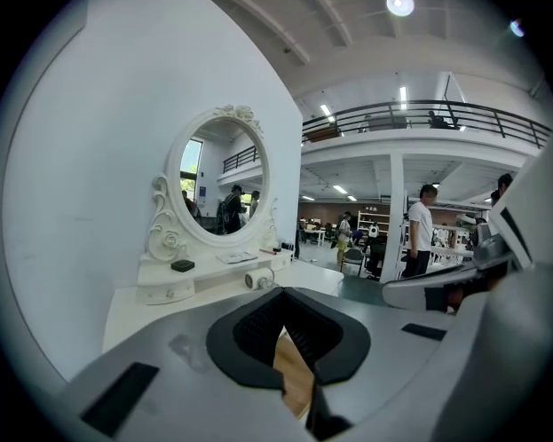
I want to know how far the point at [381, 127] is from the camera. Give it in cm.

Roughly 194.0 cm.

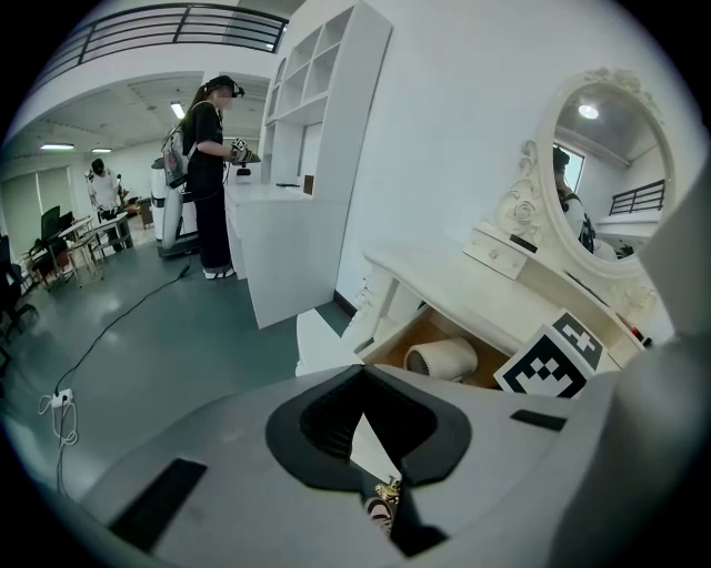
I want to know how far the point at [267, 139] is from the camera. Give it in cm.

Roughly 99.8 cm.

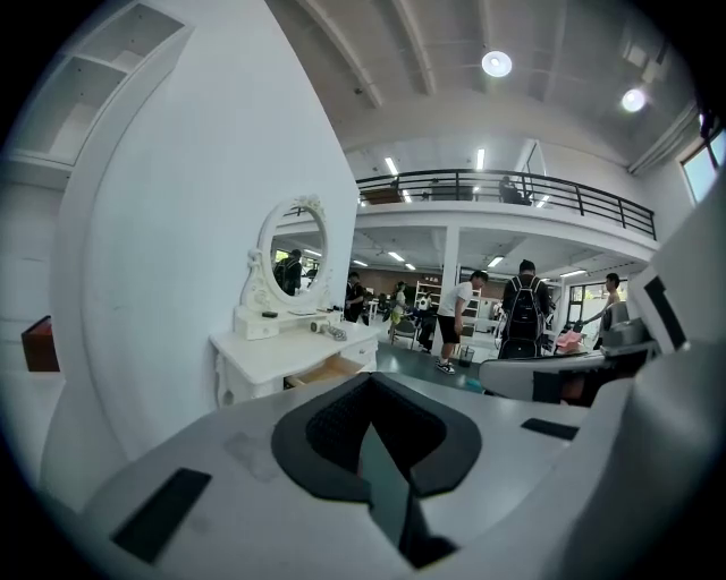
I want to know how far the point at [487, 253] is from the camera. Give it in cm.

Roughly 396.8 cm.

